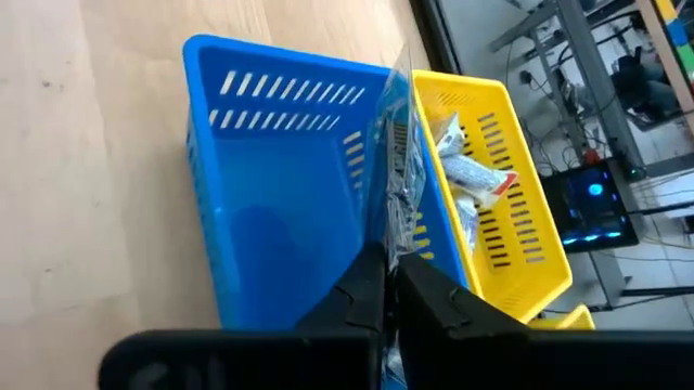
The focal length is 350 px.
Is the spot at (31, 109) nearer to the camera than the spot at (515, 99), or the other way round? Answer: spot at (31, 109)
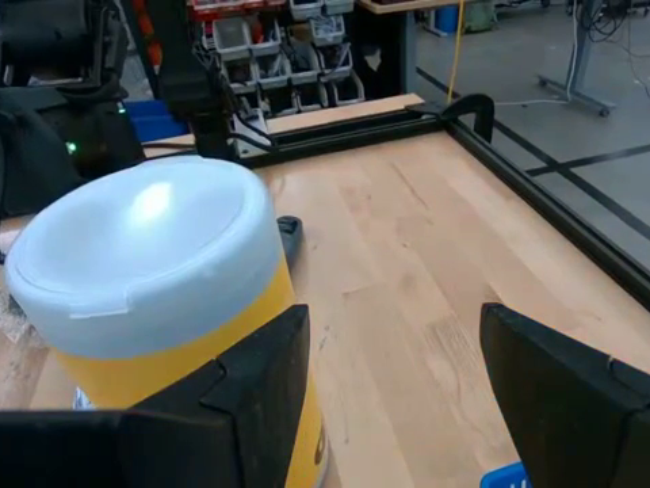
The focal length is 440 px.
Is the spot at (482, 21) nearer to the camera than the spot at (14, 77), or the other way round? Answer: spot at (14, 77)
